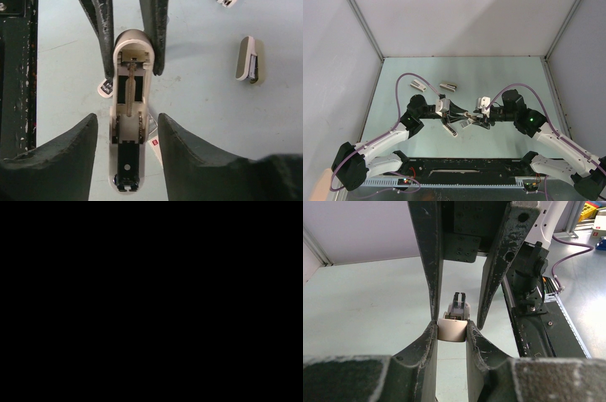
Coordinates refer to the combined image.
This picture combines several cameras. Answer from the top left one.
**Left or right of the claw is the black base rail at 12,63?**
left

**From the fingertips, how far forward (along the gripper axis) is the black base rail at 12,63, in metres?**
0.191 m

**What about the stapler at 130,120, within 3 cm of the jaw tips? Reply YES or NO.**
YES

